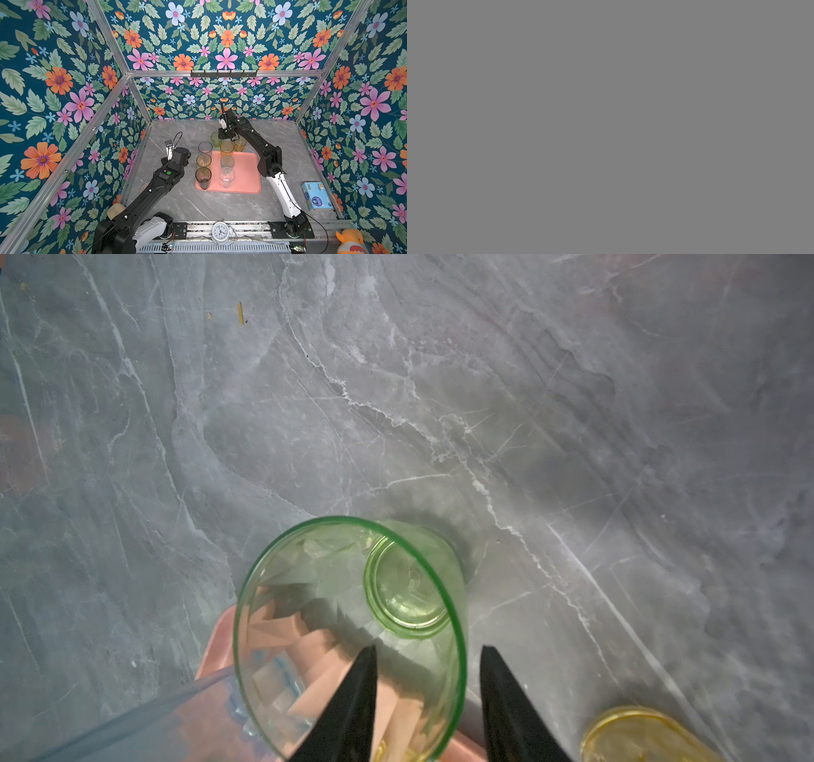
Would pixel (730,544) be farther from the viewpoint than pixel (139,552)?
No

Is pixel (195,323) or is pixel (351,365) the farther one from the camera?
I'd go with pixel (195,323).

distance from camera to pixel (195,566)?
Estimated at 22.3 cm.

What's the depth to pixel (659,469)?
The camera is 15.1 cm from pixel (659,469).

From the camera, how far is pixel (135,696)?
Around 23.5 cm.

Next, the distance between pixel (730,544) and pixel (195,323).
Estimated: 37.8 cm.

